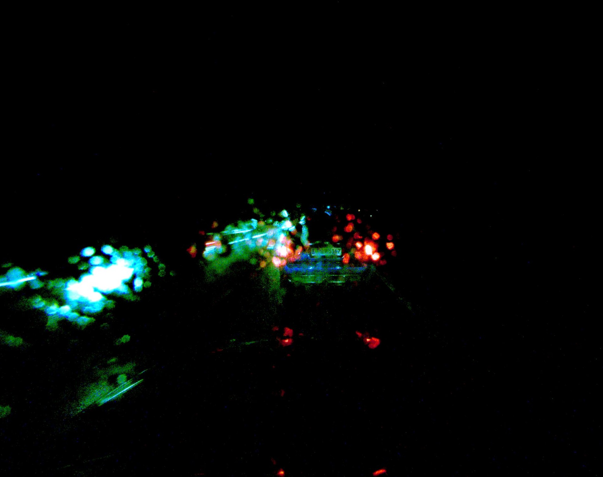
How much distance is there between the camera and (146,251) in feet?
18.8

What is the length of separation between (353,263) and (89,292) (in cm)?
439

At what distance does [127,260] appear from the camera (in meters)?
5.46

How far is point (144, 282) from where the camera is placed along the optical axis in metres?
5.51

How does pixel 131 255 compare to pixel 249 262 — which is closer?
pixel 131 255

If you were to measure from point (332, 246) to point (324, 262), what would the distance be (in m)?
0.33

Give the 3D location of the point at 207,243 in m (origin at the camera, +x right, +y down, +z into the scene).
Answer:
(-2.39, 0.12, 8.01)

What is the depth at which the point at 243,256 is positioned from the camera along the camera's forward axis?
488 inches

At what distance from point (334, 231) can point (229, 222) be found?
46.0 m

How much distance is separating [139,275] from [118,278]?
0.31 metres

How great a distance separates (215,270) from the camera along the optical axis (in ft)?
27.9

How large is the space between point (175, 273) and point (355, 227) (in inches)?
141

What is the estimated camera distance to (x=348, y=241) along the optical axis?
212 inches

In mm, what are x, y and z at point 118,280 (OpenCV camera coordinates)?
(-3033, 678, 5350)

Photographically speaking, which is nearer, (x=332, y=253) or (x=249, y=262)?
(x=332, y=253)

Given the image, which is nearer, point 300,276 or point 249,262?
point 300,276

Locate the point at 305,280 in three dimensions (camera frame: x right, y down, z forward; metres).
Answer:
(0.08, 0.72, 5.50)

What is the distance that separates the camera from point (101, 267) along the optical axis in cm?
534

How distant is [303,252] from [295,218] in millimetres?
619

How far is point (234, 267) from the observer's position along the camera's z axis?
9.81 meters

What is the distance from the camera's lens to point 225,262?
10191 mm
